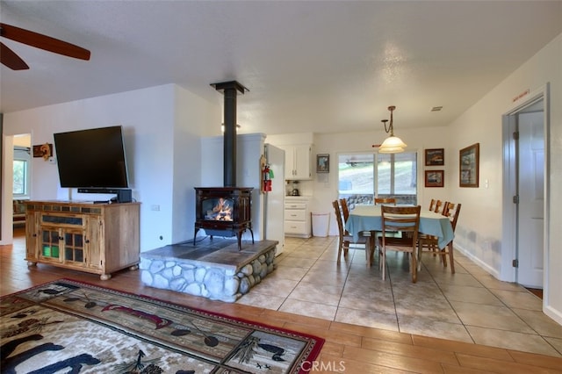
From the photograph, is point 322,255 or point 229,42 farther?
point 322,255

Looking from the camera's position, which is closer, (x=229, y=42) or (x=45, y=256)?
(x=229, y=42)

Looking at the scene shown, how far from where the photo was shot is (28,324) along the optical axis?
211 centimetres

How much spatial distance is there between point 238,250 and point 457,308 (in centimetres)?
238

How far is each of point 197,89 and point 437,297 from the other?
402 centimetres

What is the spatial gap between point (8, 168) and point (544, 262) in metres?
8.37

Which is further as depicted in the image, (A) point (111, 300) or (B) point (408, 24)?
(A) point (111, 300)

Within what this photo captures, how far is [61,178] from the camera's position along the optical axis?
3.97 m

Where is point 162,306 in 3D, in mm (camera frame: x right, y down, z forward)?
(-1155, 1172, 2445)

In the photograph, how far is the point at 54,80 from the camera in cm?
336

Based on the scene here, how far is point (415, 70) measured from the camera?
297cm

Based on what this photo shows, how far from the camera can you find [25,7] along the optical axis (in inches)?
78.4

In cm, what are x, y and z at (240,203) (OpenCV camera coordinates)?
(-52, 21, 319)

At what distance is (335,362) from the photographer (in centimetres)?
167

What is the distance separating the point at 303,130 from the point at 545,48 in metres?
4.10

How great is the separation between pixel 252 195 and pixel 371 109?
2593 mm

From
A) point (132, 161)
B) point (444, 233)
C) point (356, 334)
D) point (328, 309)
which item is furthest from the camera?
point (132, 161)

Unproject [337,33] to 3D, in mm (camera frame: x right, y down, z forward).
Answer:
(517, -1400, 2285)

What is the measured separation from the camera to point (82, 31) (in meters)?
2.29

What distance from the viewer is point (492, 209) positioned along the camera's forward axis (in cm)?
344

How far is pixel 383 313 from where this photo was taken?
91.6 inches

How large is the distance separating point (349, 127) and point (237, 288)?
444 centimetres

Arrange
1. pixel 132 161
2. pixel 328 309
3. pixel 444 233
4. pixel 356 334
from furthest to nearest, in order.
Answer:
1. pixel 132 161
2. pixel 444 233
3. pixel 328 309
4. pixel 356 334
